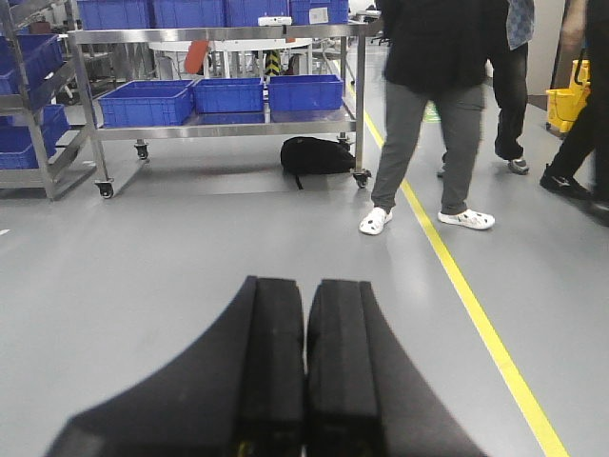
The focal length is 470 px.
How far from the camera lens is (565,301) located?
1.658m

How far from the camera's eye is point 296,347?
0.090 m

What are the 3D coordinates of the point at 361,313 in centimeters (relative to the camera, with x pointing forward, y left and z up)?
(9.6, -1.3, -2.2)

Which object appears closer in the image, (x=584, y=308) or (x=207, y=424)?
(x=207, y=424)

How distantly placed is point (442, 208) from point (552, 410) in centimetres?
111.3

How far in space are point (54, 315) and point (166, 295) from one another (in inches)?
14.42

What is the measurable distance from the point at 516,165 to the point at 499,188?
1.077 feet

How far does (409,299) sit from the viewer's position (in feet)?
5.501

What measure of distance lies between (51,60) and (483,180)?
261.5cm

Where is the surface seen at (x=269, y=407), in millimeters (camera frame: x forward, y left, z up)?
(74, 4, -32)

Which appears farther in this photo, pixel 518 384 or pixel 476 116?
pixel 476 116

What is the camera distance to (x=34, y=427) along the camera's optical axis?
119.2 cm

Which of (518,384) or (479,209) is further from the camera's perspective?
(479,209)

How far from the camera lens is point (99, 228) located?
7.179 ft

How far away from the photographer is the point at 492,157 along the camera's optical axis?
3.073 m

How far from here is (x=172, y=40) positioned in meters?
2.279

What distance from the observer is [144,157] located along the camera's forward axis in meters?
3.102
